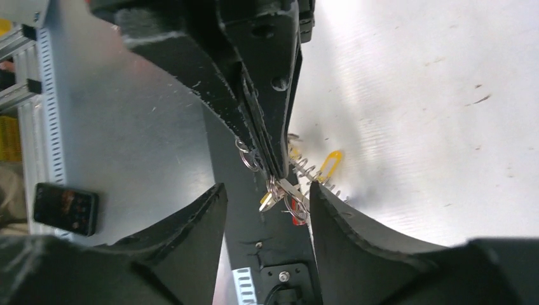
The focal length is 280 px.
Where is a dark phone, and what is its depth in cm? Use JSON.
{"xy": [64, 204], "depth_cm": 51.3}
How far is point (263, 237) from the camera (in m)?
0.387
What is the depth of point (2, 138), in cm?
183.9
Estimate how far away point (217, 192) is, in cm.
12.4
